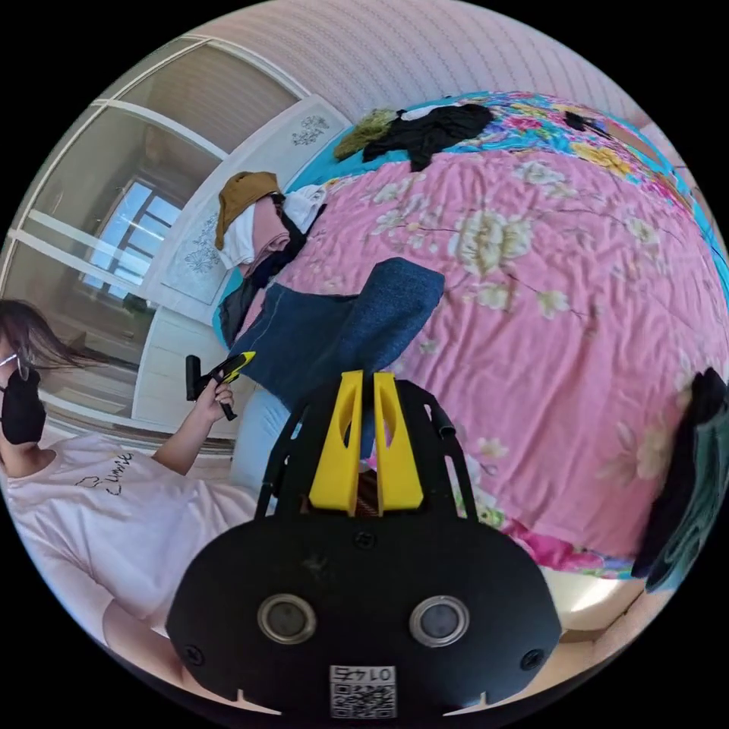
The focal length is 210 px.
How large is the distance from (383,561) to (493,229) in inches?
20.00

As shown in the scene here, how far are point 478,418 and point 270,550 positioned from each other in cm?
30.1

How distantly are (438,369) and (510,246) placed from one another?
10.88 inches

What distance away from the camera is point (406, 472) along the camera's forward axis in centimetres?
6.7

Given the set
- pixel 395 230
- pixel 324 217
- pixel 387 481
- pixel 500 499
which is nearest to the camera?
pixel 387 481

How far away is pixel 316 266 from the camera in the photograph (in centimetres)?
59.7

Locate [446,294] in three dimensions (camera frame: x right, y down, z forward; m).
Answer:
(0.150, -0.138, 0.352)

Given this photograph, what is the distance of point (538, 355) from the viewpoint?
239 mm

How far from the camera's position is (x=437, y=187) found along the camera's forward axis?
423 mm

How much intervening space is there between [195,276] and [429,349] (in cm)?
140.0

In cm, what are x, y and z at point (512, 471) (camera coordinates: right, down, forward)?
(20.3, 13.7, 22.8)

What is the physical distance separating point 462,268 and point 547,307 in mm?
175

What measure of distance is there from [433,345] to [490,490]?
0.248 metres

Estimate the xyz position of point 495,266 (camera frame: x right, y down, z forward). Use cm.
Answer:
(23.7, -18.7, 31.2)

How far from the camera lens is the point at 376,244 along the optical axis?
0.496 m

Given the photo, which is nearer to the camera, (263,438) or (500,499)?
(500,499)

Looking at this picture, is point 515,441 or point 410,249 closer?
point 515,441

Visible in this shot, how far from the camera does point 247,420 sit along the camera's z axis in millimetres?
567

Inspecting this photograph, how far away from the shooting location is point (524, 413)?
9.31 inches

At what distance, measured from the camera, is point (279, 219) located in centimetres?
58.2

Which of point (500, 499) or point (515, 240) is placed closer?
point (500, 499)

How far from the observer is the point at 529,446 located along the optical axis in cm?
22.2

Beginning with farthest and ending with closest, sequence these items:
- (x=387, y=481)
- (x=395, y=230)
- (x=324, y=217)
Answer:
(x=324, y=217)
(x=395, y=230)
(x=387, y=481)
